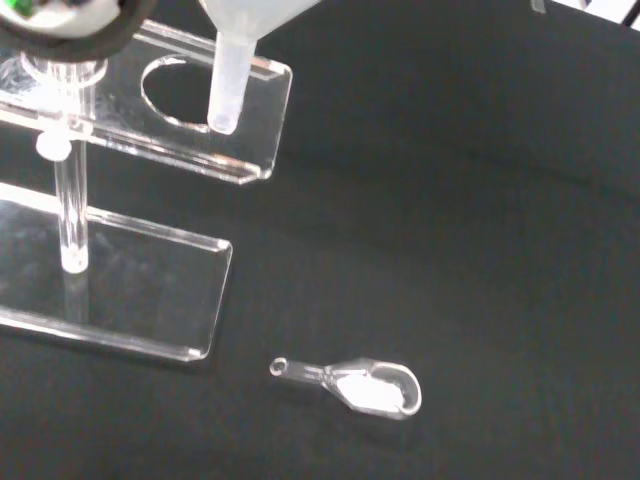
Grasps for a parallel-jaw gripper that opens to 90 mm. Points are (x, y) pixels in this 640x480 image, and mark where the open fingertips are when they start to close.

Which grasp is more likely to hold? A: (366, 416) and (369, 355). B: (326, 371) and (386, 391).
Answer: A

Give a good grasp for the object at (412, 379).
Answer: [[362, 418], [376, 353]]

